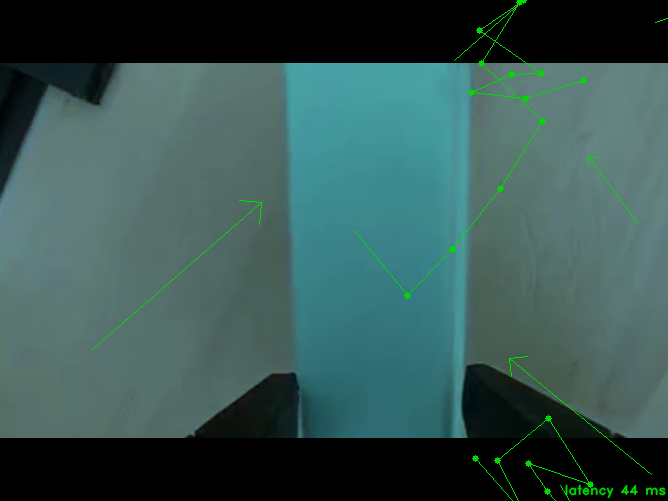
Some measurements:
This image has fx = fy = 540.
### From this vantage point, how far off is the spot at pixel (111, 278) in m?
Roughly 0.155 m

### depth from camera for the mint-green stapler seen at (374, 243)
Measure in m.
Roughly 0.093 m

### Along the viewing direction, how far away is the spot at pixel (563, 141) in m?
Roughly 0.130 m

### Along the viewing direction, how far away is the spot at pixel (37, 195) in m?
Roughly 0.163 m

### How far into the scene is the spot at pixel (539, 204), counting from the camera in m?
Roughly 0.130 m

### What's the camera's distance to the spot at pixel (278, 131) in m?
Roughly 0.147 m

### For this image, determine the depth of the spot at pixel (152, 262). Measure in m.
Roughly 0.153 m

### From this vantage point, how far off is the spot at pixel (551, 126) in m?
Roughly 0.131 m

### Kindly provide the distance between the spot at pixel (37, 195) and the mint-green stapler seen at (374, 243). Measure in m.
Roughly 0.120 m

